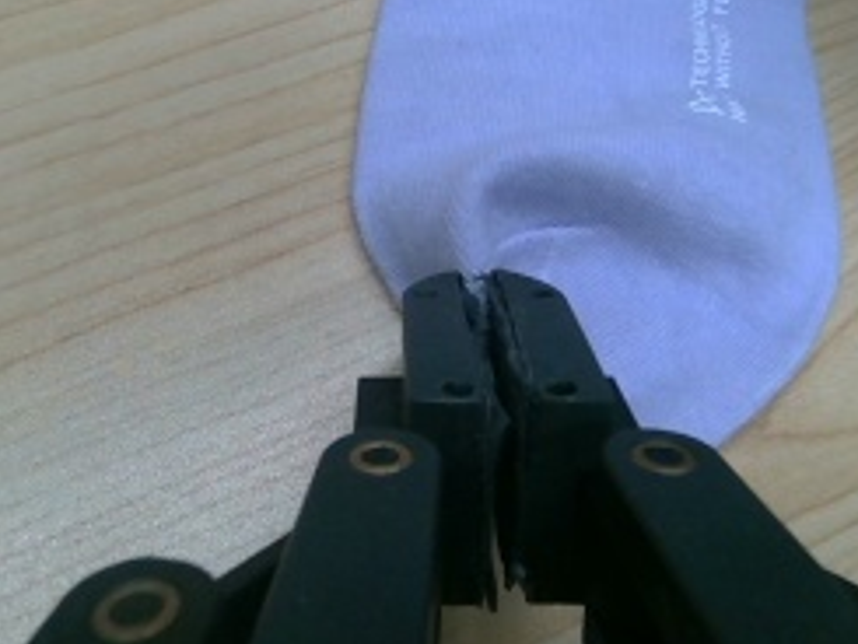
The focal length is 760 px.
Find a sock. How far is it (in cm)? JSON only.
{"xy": [593, 138], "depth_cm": 11.1}
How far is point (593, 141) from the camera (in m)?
0.111
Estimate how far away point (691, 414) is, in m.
0.110
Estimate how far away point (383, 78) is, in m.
0.135
